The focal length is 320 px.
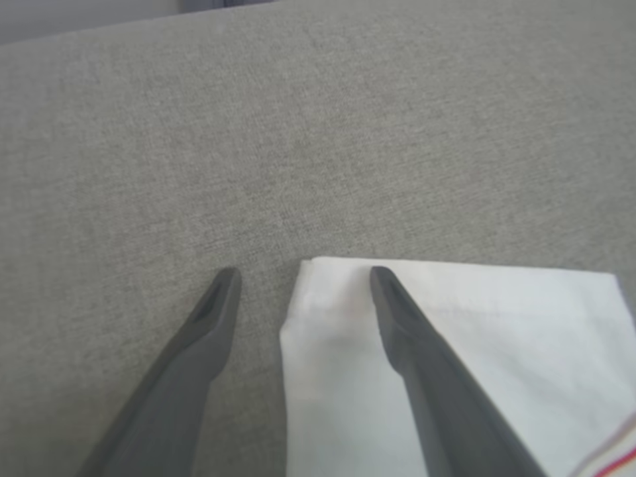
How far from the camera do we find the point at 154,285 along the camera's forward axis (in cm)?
9.7

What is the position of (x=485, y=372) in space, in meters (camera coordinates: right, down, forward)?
(0.059, 0.047, 0.111)

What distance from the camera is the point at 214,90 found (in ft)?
0.40

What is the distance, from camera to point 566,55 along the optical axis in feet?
0.59

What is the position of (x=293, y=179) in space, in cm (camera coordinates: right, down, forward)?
(-0.9, -2.1, 11.7)

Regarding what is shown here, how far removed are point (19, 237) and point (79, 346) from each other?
0.04 m

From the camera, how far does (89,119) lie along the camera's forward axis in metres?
0.11

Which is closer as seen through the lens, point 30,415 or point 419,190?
point 30,415

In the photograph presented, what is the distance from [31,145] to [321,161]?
98 millimetres

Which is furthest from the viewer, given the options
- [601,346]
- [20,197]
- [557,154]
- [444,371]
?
[557,154]

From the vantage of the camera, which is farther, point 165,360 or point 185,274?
point 185,274

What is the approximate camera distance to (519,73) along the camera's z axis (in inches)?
6.42

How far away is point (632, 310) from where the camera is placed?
0.14m

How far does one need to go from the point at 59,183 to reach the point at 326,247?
0.09 meters

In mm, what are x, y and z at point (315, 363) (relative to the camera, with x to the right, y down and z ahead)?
(-1, 39, 99)

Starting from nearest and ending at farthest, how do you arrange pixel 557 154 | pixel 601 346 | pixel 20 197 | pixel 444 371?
1. pixel 444 371
2. pixel 20 197
3. pixel 601 346
4. pixel 557 154

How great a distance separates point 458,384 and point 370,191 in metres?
0.08

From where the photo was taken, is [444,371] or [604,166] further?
[604,166]

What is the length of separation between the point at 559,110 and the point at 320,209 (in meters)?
0.14

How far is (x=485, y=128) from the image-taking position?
145 mm

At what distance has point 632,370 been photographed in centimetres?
12.2

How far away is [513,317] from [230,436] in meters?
0.10

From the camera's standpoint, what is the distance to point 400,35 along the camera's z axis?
15.5cm
